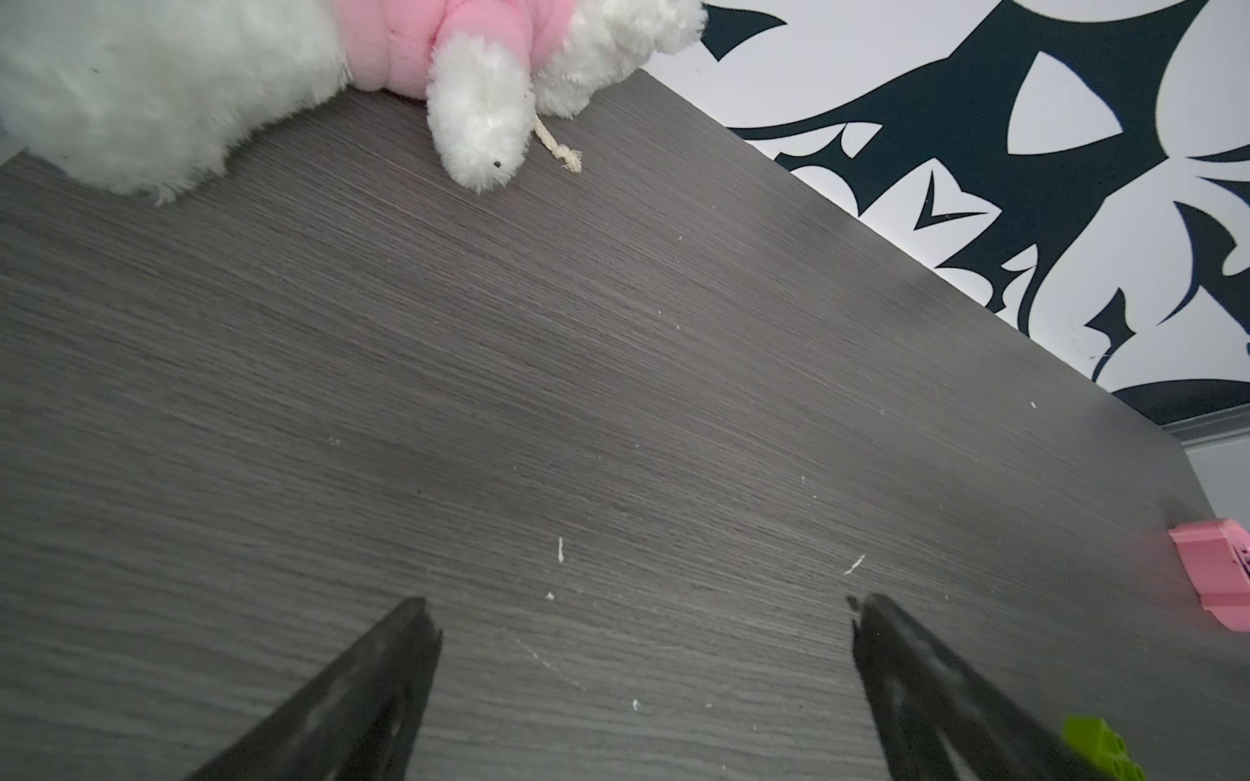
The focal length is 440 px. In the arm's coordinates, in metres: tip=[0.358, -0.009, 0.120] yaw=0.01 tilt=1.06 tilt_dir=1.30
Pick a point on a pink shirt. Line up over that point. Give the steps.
Pink shirt: pixel (392, 30)
Spot straight below the gripper: (522, 633)
Gap right in the picture ~ -0.103 m
Gap up in the picture ~ 0.221 m
Picture right, in the arm's axes = (cos(yaw), sin(yaw)) = (cos(0.01), sin(0.01)) = (1.000, 0.010)
Picture up, in the arm's axes = (-sin(yaw), cos(yaw)) = (-0.010, 1.000)
Move = gap right * picture right + gap up * picture up = -0.103 * (1.000, 0.010) + 0.221 * (-0.010, 1.000) = (-0.105, 0.220) m
New position = tip + move = (0.358, -0.009) + (-0.105, 0.220) = (0.253, 0.211) m
Length of the move = sqrt((-0.105)**2 + 0.220**2) = 0.244 m
Lined up before moving (within 0.02 m)? 0.244 >= 0.02, so no
